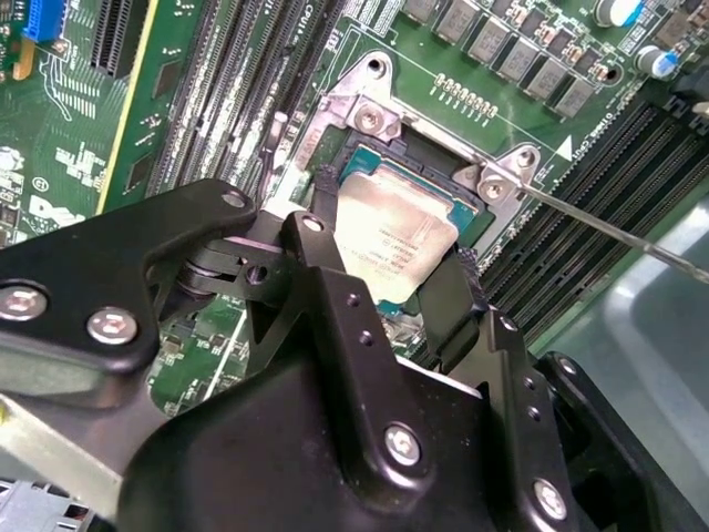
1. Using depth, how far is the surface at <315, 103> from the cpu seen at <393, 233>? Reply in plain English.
Around 47 millimeters.
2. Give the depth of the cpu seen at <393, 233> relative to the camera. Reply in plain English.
Close to 146 millimeters.
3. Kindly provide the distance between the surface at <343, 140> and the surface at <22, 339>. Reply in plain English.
Roughly 104 millimeters.
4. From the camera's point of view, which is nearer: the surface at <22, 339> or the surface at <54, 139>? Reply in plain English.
The surface at <22, 339> is in front.
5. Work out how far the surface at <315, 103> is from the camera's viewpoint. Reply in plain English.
Depth: 132 millimeters.
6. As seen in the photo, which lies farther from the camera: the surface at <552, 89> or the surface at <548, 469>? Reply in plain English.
The surface at <552, 89> is deeper.
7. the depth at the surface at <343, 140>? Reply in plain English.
The depth is 138 millimeters.
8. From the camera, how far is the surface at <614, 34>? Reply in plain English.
It's roughly 122 millimeters from the lens.
